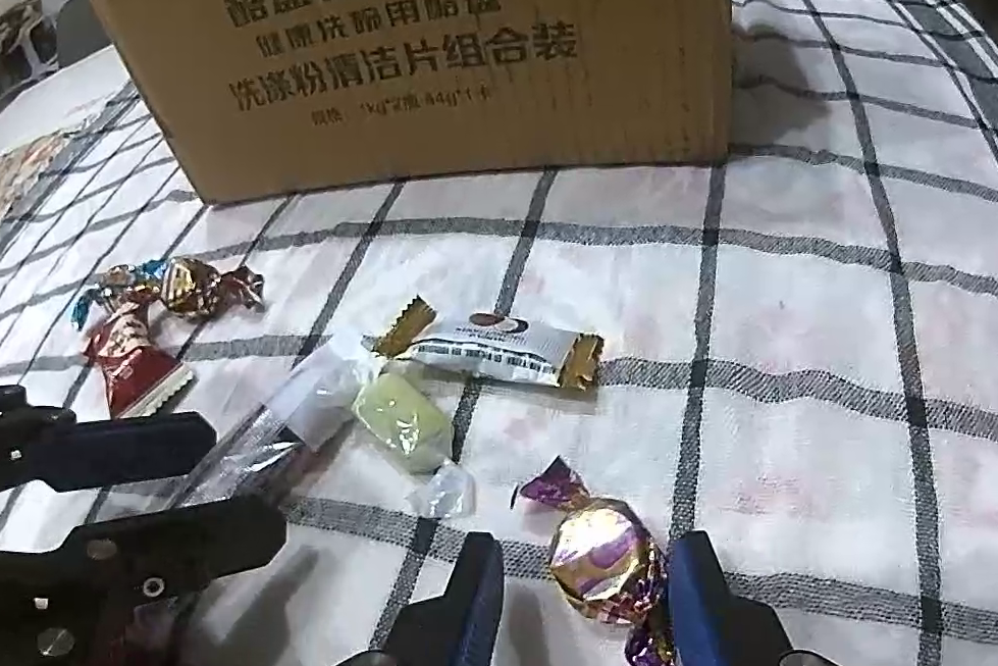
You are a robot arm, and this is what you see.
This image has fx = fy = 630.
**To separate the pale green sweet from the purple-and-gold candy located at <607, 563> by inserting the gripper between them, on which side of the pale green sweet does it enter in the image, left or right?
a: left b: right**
b

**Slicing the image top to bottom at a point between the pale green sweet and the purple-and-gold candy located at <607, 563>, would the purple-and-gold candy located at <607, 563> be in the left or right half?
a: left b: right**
b

